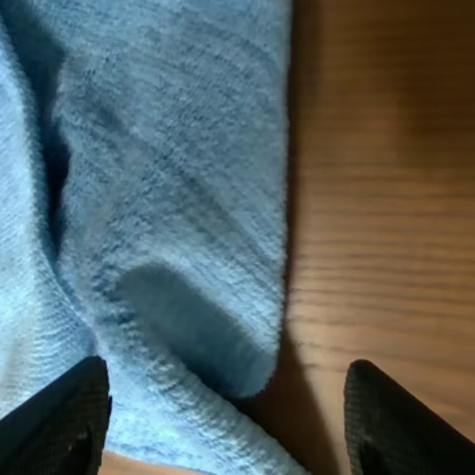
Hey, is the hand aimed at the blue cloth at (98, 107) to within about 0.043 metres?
no

